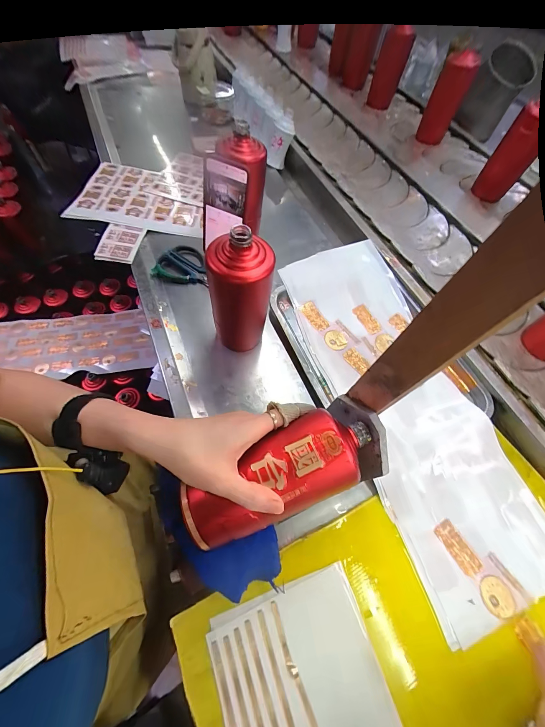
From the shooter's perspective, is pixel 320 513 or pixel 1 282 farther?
pixel 1 282

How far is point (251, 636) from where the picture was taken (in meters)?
0.291

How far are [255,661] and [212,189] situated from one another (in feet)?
2.103

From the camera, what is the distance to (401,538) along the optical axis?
351 millimetres

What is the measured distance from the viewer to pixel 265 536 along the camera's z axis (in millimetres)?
302

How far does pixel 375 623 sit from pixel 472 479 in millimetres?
224

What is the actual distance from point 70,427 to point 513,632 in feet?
1.773

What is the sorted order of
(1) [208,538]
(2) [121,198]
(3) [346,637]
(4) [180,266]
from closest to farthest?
(1) [208,538], (3) [346,637], (4) [180,266], (2) [121,198]

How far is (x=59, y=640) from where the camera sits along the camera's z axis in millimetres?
167

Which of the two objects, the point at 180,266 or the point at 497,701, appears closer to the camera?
the point at 497,701

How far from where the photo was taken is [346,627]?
30.6cm

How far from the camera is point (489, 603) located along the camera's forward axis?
0.327 m

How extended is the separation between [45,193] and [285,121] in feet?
3.193

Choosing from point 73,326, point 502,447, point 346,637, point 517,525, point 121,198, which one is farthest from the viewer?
point 73,326

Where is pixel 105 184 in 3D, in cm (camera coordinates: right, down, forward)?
(-36.7, -39.4, 60.9)

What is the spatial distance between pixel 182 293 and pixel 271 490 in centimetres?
38.0

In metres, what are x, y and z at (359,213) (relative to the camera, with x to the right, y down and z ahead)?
(0.202, -0.349, 0.645)

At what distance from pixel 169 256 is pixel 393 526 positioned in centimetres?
57.2

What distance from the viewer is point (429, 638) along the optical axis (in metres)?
0.309

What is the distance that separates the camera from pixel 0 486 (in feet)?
0.627

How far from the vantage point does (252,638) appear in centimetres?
29.1

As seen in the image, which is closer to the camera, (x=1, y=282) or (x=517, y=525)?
(x=517, y=525)

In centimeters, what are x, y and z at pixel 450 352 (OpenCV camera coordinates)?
(12.3, -0.8, 19.1)
